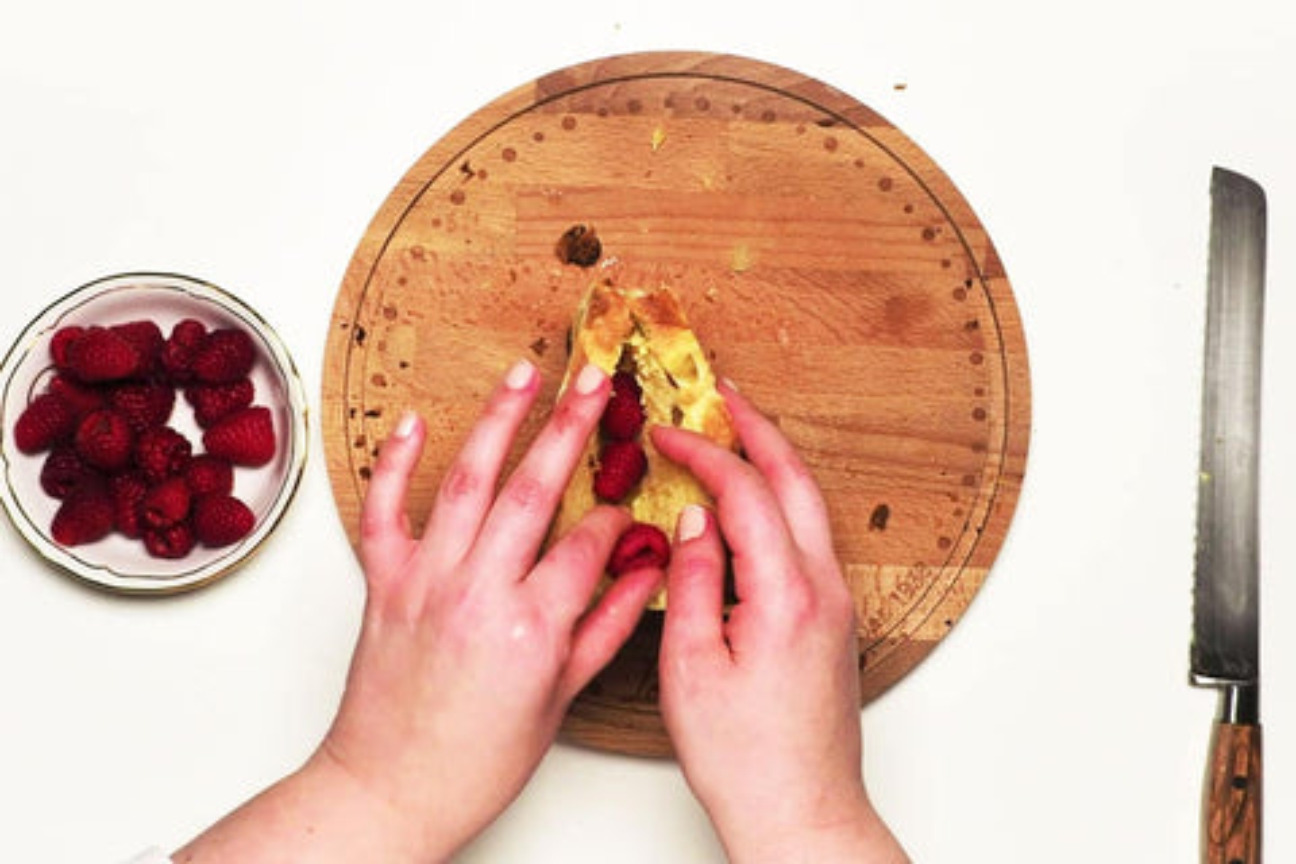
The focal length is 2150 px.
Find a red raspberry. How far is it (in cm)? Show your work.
Position in the image: (103, 355)
Opposite edges: (68, 352), (139, 360)
Size in the image = √((139 − 68)² + (360 − 352)²) = 71 px
Physical size ≈ 2.9 cm
Distance = focal length × physical size / size in the image = 2150 × 2.9 / 71 = 87.8 cm
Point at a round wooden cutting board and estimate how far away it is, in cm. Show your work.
Position in the image: (760, 298)
Opposite edges: (392, 195), (1024, 438)
Size in the image = √((1024 − 392)² + (438 − 195)²) = 677 px
Physical size ≈ 29.4 cm
Distance = focal length × physical size / size in the image = 2150 × 29.4 / 677 = 93.4 cm
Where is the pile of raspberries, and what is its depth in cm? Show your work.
Position in the image: (141, 438)
Opposite edges: (28, 406), (265, 463)
Size in the image = √((265 − 28)² + (463 − 406)²) = 244 px
Physical size ≈ 10.3 cm
Distance = focal length × physical size / size in the image = 2150 × 10.3 / 244 = 90.8 cm
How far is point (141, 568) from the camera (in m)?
0.917
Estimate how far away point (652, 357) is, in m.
0.895
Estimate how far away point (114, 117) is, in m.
0.957
